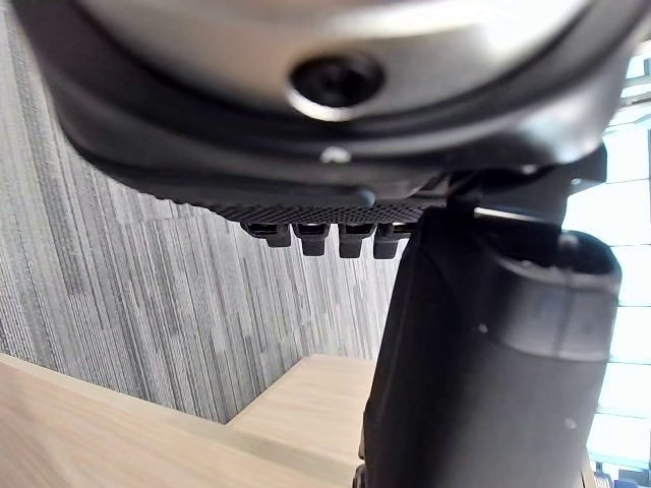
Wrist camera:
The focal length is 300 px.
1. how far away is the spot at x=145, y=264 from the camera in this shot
Estimated at 755 mm.
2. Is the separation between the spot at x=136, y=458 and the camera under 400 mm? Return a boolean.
True
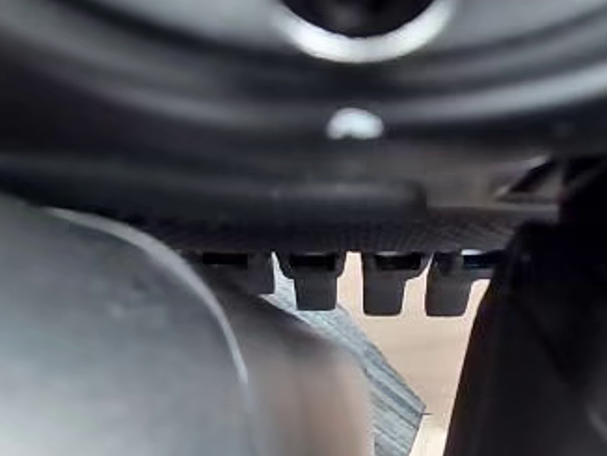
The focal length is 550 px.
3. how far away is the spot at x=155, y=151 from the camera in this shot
Estimated at 59 mm.
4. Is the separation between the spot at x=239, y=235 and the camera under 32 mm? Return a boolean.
False
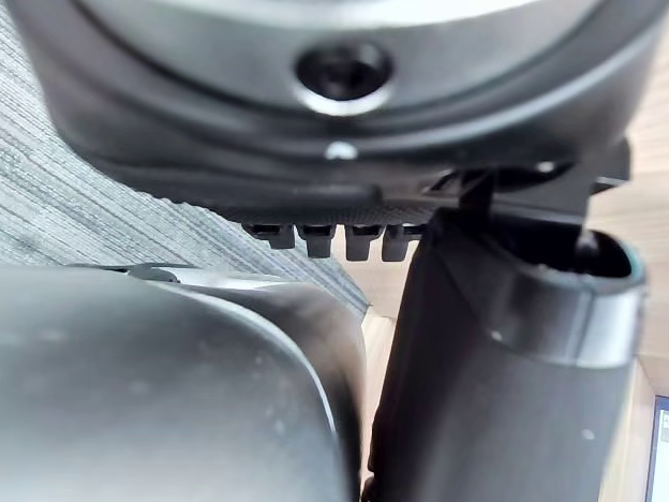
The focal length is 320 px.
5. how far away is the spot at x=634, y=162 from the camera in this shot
Estimated at 230 mm.
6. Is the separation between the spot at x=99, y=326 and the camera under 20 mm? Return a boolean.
False
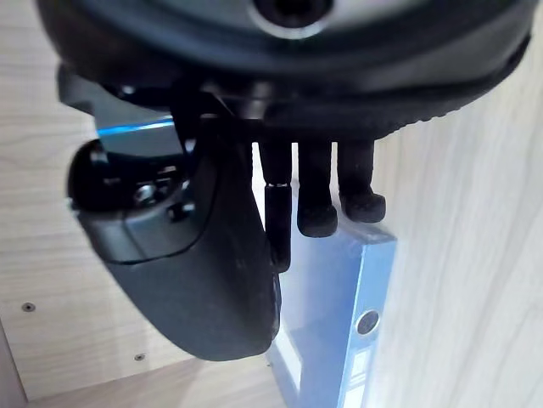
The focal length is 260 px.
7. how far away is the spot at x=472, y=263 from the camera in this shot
Estimated at 170 mm.
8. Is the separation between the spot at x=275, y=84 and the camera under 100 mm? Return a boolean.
True
